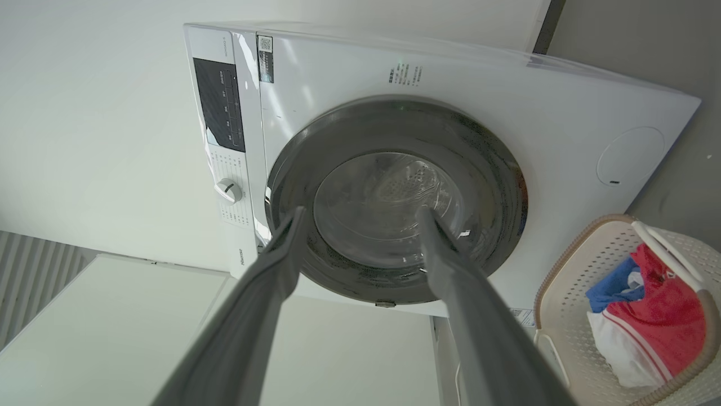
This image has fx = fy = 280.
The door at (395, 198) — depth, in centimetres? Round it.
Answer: 59 centimetres, roughly.
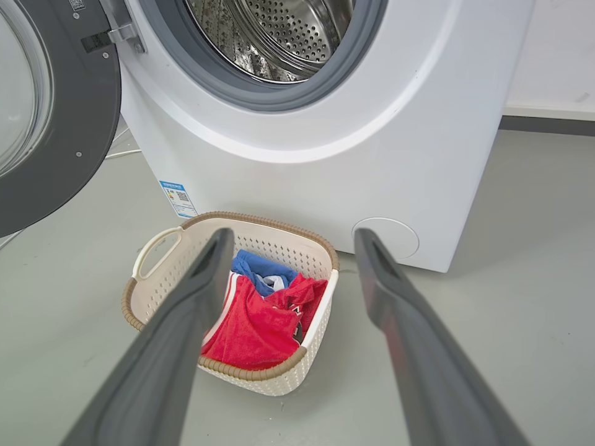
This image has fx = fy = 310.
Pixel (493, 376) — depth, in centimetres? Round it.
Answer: 46 centimetres, roughly.
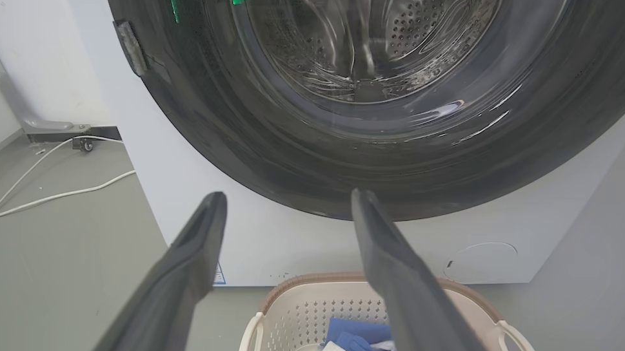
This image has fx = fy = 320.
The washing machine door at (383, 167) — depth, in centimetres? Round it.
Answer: 36 centimetres, roughly.
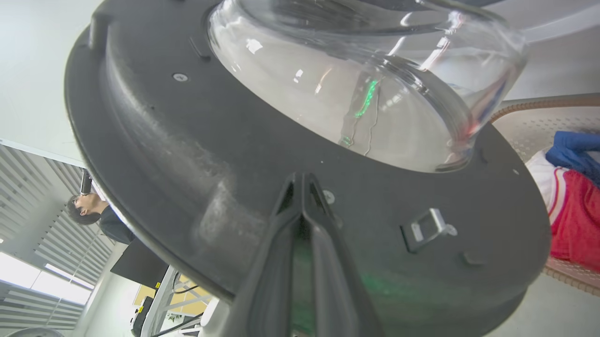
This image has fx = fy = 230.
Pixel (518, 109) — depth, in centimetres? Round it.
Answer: 39 centimetres, roughly.
